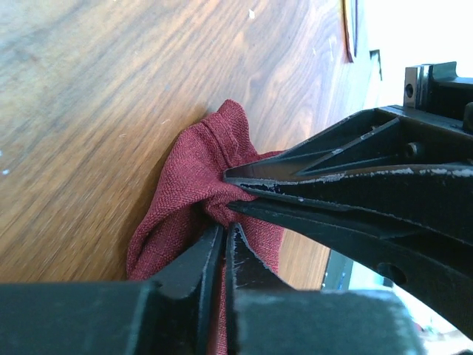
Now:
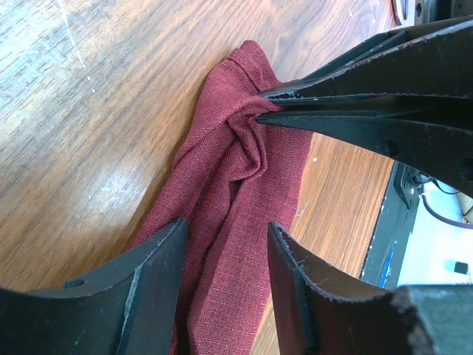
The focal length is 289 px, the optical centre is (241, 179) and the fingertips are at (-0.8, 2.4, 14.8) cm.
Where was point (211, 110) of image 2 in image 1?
[170, 190]
